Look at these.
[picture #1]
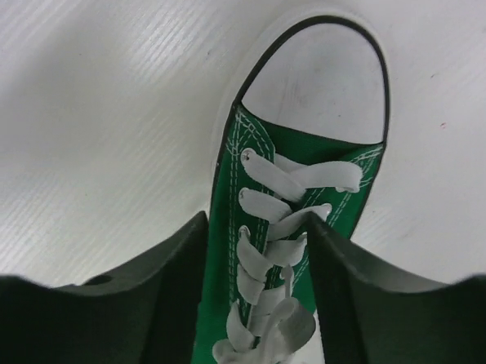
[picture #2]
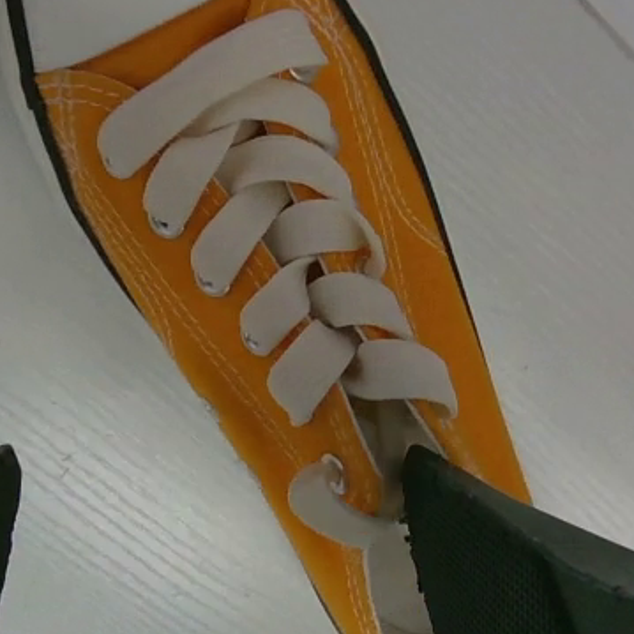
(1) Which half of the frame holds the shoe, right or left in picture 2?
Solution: left
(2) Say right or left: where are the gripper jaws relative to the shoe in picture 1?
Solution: left
